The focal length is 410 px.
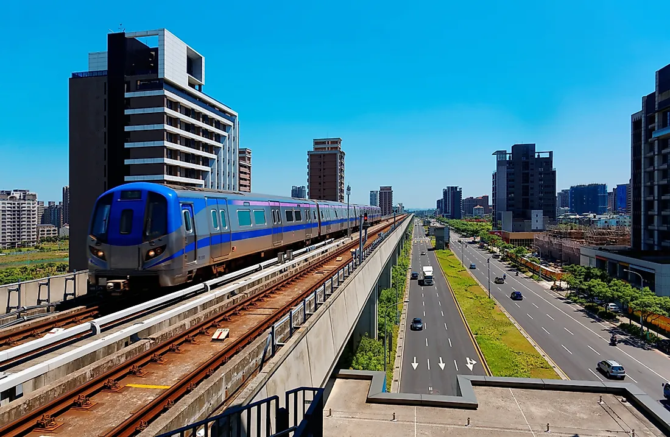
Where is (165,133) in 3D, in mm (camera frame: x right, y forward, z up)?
(-17933, 43344, 9015)

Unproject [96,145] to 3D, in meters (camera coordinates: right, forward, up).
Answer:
(-26.26, 45.16, 7.98)

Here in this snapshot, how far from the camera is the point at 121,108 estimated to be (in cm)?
4456

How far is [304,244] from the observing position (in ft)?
88.3

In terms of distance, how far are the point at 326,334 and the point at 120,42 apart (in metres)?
47.2

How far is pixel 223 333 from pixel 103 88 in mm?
46423

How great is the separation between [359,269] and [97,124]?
4056cm

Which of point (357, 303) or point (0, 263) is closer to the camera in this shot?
point (357, 303)

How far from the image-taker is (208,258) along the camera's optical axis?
13141 mm

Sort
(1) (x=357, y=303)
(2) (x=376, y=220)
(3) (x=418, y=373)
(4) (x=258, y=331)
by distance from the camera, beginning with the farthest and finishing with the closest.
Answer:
(2) (x=376, y=220) > (3) (x=418, y=373) > (1) (x=357, y=303) > (4) (x=258, y=331)

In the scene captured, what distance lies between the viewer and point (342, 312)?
44.4 feet

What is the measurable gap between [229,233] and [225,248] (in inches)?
25.4

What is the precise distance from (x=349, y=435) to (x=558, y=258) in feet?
245

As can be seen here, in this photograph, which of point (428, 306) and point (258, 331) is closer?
point (258, 331)

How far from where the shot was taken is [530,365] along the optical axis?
2727 centimetres

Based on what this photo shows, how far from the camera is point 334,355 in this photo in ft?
37.5

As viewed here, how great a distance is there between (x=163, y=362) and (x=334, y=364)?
16.3 ft

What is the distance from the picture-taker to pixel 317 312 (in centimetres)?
1014

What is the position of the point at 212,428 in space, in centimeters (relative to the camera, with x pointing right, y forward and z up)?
(-133, 445, -228)

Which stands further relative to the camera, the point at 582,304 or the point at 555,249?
the point at 555,249

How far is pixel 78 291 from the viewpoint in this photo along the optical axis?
1428 cm

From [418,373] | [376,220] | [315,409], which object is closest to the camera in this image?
[315,409]

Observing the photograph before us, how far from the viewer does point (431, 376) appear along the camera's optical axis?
2705 cm
